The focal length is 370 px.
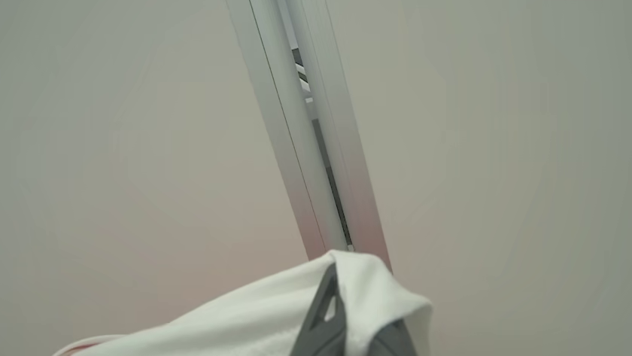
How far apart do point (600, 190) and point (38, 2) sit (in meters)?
0.471

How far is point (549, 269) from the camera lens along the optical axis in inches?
11.24

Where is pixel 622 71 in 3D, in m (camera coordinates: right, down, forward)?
(0.212, -0.075, 0.249)

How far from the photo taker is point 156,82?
0.331 meters

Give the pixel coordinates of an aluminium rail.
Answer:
(313,126)

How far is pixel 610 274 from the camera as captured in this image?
0.885 feet

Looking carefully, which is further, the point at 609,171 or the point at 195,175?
the point at 195,175

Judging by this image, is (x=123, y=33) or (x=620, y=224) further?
(x=123, y=33)

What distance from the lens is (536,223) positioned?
0.284m

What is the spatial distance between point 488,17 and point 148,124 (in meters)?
0.280

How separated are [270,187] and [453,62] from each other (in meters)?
0.176

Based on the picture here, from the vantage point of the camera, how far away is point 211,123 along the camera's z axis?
12.90 inches

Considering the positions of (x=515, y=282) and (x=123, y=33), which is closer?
(x=515, y=282)

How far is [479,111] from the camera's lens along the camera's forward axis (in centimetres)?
28.6

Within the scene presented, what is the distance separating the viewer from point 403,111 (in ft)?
1.001

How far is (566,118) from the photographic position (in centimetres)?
26.6

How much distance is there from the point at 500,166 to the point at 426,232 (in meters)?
0.080

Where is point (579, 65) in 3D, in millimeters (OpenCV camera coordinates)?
(185, -80, 258)
